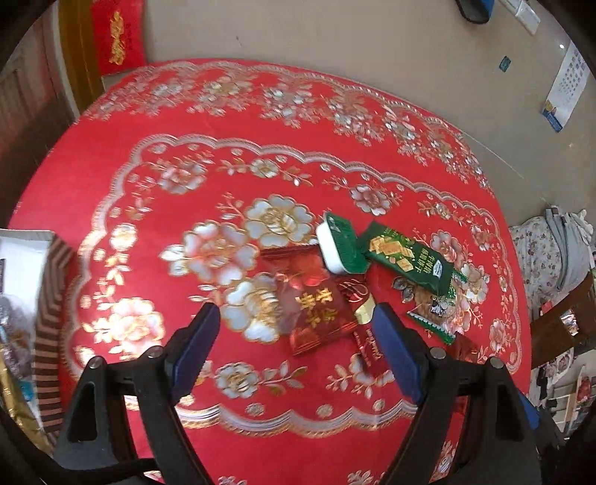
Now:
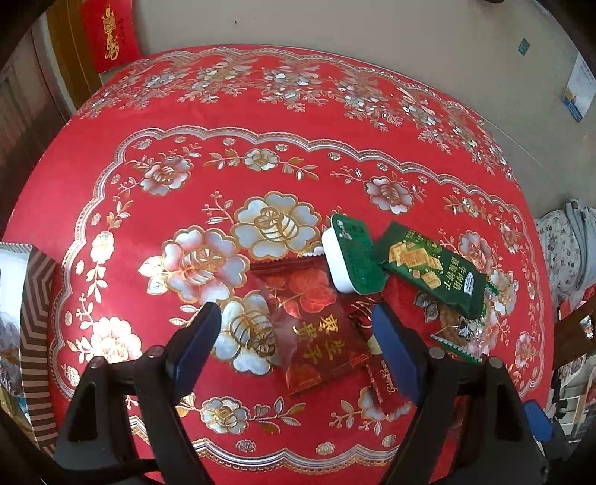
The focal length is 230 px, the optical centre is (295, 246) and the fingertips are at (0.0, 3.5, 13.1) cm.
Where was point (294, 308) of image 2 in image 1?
[297, 283]
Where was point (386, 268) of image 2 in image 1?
[368, 257]
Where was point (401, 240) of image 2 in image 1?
[380, 235]
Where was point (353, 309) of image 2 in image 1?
[342, 287]
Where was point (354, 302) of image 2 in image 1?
[342, 282]
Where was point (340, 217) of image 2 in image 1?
[331, 215]
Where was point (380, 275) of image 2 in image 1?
[364, 261]
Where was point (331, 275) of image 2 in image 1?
[324, 260]
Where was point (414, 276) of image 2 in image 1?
[390, 261]
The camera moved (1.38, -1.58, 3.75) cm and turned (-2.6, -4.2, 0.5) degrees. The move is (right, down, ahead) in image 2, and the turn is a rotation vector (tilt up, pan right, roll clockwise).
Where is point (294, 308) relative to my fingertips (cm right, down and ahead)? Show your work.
Same point in image 1: (297, 283)
Lens distortion: small
Without the rotation = (297, 283) rotated by (2.6, 4.2, -0.5) degrees = (314, 272)
Parallax in y = 272 - 308 = -36 px
Pixels from centre = 272 - 246 = 26 px
Depth = (focal length * move down - pixels from centre * move ahead) / parallax = (230 * (-1.58) - 26 * 3.75) / (-36) = (-363.4 - 97.5) / (-36) = -460.9 / (-36) = 12.8 cm
Right of the camera ≈ 0.0 cm
Down from the camera ≈ 3.6 cm
Offset = (right, down, depth) - fingertips = (0.0, 3.6, 12.8) - (0.0, 3.5, 13.1) = (0.0, 0.1, -0.3) cm
Between the fingers? yes
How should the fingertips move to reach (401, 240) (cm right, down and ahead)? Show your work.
Same point in image 1: (380, 235)
Lens distortion: small
Without the rotation = (380, 235) rotated by (2.6, 4.2, -0.5) degrees = (400, 223)
Parallax in y = 223 - 240 = -17 px
Pixels from centre = 223 - 246 = -23 px
Depth = (focal length * move down - pixels from centre * move ahead) / parallax = (230 * (-1.58) - (-23) * 3.75) / (-17) = (-363.4 - (-86.25)) / (-17) = -277.15 / (-17) = 16.3 cm
Right of the camera ≈ 8.2 cm
Down from the camera ≈ -0.4 cm
Offset = (right, down, depth) - fingertips = (8.2, -0.4, 16.3) - (0.0, 3.5, 13.1) = (8.2, -3.9, 3.2) cm
Between the fingers? no
